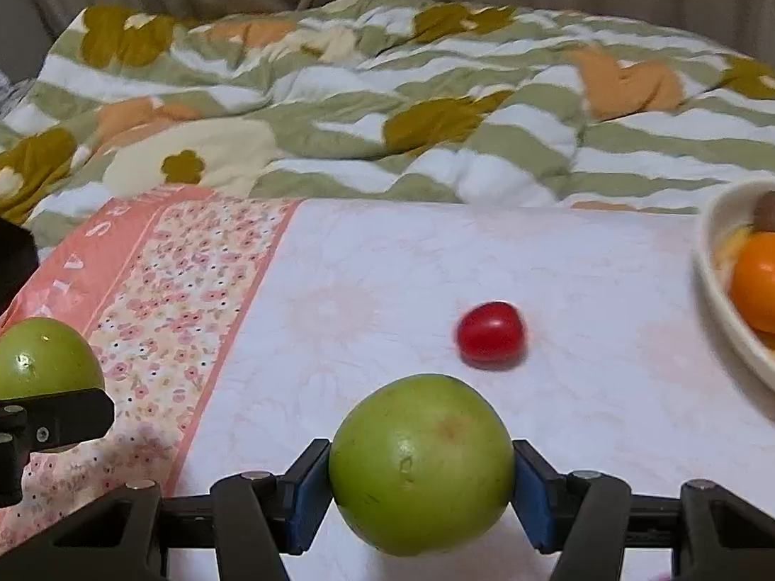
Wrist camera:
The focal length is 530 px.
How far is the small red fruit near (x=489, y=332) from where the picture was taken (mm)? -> The small red fruit near (x=489, y=332) sits about 254 mm away.
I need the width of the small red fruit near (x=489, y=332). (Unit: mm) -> It's about 33 mm across.
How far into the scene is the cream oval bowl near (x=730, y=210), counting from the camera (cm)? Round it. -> That's 29 cm.
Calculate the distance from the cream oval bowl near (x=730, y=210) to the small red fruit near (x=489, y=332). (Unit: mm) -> roughly 188 mm
